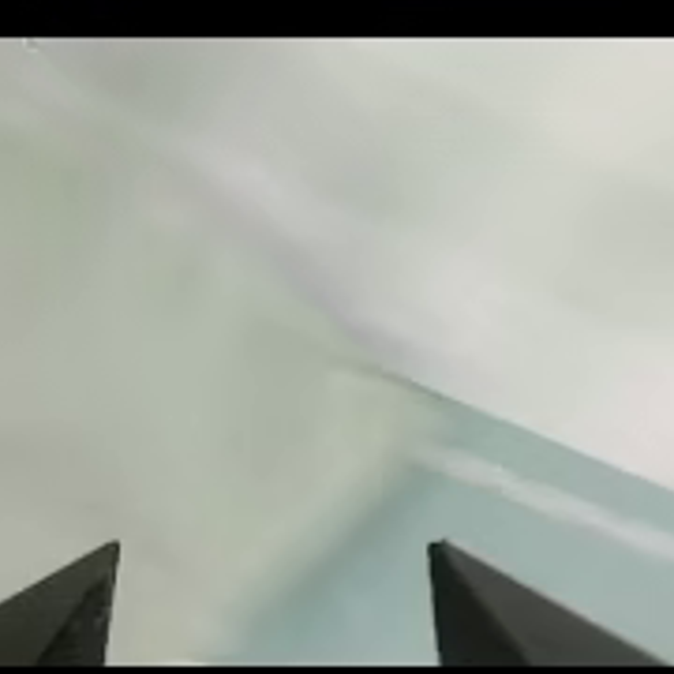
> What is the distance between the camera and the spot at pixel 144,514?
0.282 m.
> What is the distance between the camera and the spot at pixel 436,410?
0.278 m.
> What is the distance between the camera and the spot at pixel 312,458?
0.280 m.
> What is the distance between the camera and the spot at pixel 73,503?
0.280 m.
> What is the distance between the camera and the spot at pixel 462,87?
0.252 m.
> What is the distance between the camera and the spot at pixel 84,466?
0.277 m.
